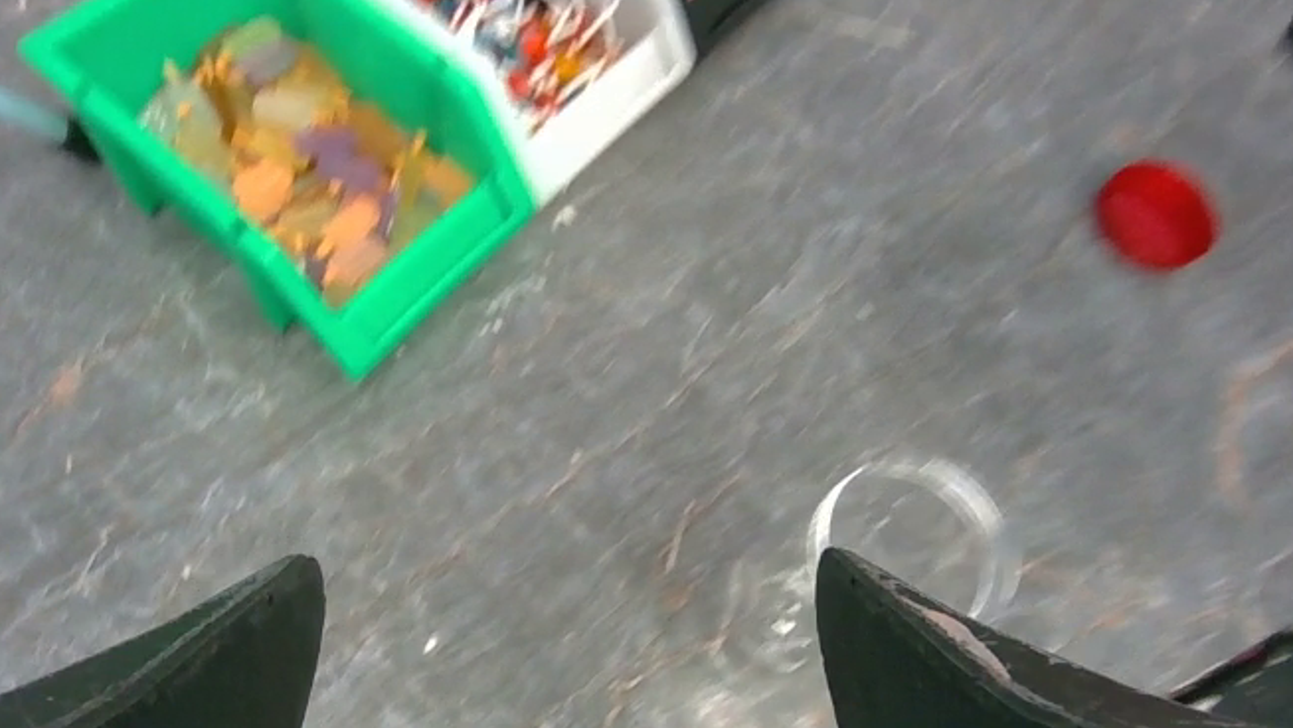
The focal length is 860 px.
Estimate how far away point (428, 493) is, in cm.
37.9
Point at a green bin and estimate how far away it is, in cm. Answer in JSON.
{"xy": [99, 50], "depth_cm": 35.5}
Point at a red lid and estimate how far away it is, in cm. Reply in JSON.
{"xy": [1153, 212], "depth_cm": 46.5}
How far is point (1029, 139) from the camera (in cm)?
48.2
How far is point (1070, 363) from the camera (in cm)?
43.8
